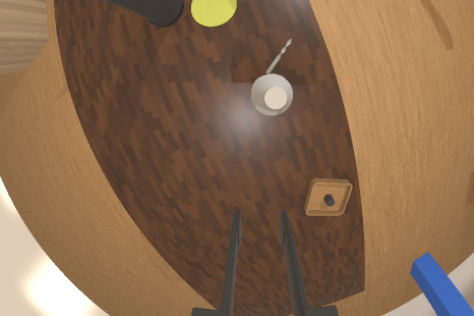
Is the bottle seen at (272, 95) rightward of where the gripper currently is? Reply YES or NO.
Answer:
YES
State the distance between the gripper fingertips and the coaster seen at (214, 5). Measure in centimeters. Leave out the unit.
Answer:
42.6
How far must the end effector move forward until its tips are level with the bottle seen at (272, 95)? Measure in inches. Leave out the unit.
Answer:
5.9
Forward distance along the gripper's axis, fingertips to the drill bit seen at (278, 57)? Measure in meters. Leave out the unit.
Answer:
0.316
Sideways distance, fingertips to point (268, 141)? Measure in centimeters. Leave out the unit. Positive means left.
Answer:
-2.5
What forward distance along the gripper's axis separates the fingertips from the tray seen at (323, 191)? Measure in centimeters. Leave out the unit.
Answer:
32.5
